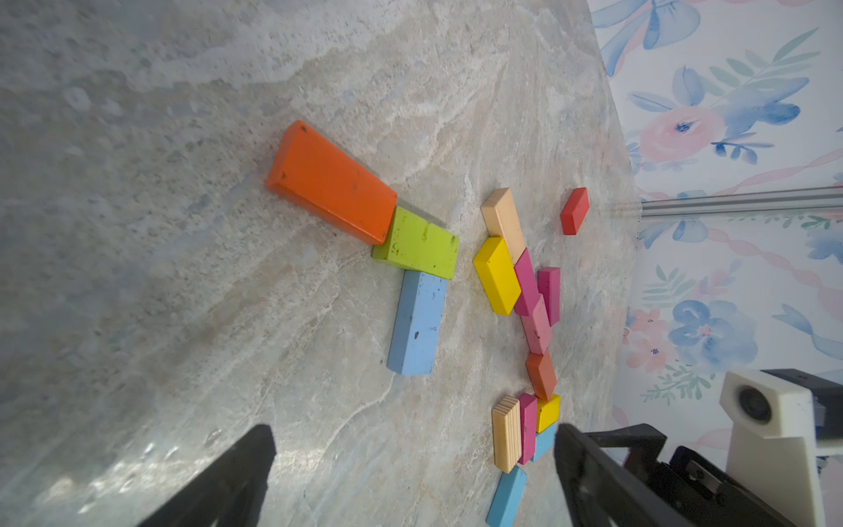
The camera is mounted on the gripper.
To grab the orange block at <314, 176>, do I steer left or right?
Hmm, left.

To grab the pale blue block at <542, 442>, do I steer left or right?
Hmm, right.

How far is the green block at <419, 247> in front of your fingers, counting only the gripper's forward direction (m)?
Approx. 0.099 m.

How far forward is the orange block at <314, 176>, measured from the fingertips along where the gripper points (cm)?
Roughly 6.9 cm ahead of the tips.

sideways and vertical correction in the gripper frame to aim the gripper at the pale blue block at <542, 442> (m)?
It's 0.145 m right and 0.227 m down.

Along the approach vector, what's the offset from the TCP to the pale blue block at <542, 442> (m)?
Around 0.153 m to go.

